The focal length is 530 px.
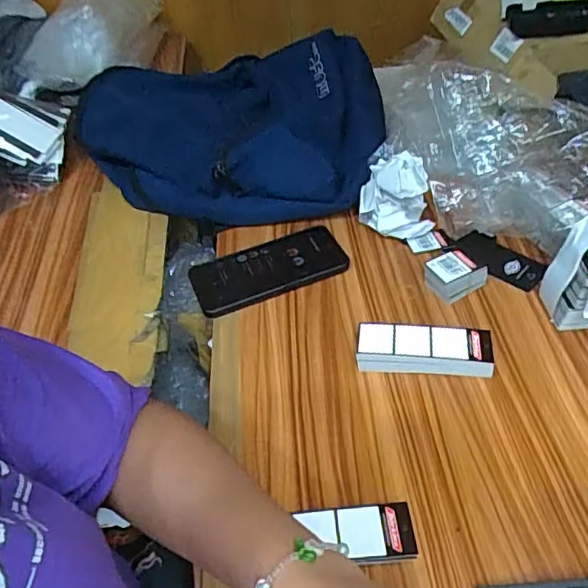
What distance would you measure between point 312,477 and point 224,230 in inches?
13.40

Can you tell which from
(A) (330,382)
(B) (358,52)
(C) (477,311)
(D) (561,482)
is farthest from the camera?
(B) (358,52)

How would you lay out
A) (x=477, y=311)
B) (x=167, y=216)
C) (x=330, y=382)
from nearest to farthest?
(x=330, y=382) → (x=477, y=311) → (x=167, y=216)

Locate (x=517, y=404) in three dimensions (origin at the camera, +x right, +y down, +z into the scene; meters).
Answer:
(0.199, 0.099, 0.470)

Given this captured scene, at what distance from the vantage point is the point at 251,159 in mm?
646

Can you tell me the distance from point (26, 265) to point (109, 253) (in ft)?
0.366

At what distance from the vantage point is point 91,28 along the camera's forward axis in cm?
88.1

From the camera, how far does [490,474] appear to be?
0.425 metres

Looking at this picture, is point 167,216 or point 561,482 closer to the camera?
point 561,482

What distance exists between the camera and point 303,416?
0.476 m

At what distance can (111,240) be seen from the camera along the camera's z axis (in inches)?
26.59

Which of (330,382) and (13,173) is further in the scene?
(13,173)

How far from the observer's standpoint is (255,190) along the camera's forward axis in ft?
2.135

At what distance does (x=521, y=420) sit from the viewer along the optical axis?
45.8 centimetres

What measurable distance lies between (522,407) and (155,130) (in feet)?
1.966

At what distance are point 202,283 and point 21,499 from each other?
355mm

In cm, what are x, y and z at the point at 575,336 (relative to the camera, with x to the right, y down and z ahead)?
(27.7, 4.2, 52.0)

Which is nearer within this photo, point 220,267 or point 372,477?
point 372,477

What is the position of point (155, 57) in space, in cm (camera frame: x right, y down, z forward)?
(-28.6, -48.7, 108.8)

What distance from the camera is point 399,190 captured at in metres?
0.573

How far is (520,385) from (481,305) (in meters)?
0.098

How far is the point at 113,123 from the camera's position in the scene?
0.808 metres

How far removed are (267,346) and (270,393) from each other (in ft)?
0.179
